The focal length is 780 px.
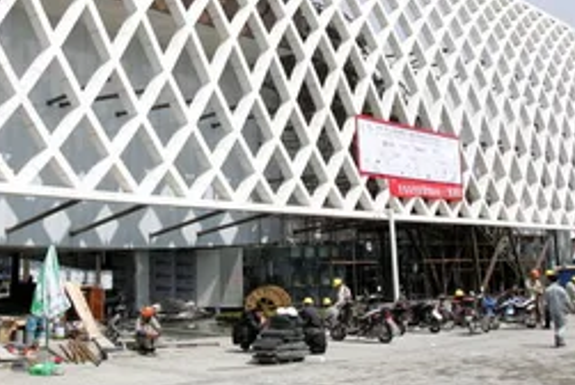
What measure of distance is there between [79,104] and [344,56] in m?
13.9

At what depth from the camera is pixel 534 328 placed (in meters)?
27.0

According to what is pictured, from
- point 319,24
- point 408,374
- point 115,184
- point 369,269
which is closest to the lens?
point 408,374

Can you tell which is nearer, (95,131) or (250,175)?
(95,131)

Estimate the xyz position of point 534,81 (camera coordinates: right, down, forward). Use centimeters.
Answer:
(1481, -687, 4927)

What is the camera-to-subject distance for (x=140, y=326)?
18.2 metres

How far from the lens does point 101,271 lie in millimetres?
29655

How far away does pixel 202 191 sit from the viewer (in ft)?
83.1

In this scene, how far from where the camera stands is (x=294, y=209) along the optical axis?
2843 centimetres

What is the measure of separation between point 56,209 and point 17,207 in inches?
78.4

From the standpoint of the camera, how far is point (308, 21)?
32.1 meters

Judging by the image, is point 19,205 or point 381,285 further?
point 381,285

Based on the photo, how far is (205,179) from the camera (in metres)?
25.5

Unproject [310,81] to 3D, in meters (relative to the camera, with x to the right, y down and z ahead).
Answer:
(0.89, -4.50, 31.51)

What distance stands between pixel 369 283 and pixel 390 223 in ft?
22.8

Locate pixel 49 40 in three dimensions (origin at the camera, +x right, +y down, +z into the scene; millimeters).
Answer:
(-6790, -4325, 21294)

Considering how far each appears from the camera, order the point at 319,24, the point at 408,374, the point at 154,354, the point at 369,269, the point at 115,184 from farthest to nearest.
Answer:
the point at 369,269, the point at 319,24, the point at 115,184, the point at 154,354, the point at 408,374

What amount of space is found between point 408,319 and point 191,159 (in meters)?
11.1

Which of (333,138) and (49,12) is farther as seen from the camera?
(333,138)

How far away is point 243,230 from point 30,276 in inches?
344

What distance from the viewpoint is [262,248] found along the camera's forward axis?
33995 millimetres

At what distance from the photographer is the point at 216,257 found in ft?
107

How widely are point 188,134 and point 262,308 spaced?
5.94m
